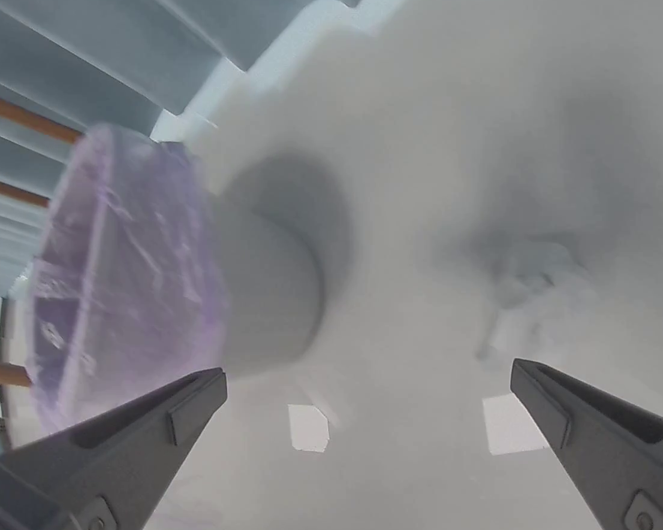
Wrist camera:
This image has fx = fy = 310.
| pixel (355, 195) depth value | 34.7 centimeters |
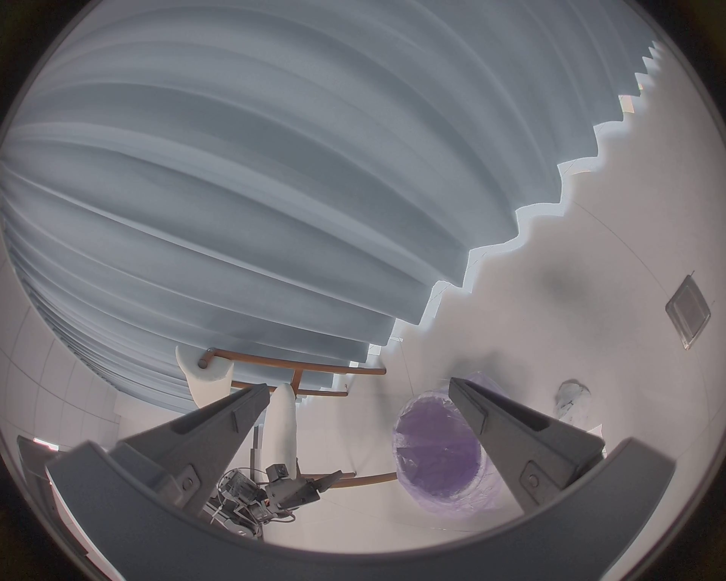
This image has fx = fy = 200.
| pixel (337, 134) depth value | 30.7 centimeters |
